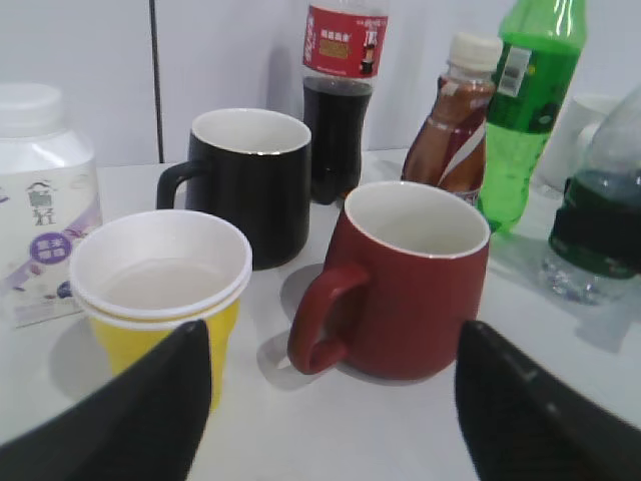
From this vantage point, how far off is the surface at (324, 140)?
approx. 406 mm
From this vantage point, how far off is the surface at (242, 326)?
approx. 291 mm
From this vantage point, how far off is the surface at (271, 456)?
approx. 223 mm
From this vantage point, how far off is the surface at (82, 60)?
approx. 395 mm
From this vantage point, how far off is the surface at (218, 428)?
approx. 232 mm
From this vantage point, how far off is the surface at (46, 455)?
approx. 66 mm
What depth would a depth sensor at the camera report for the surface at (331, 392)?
approx. 257 mm
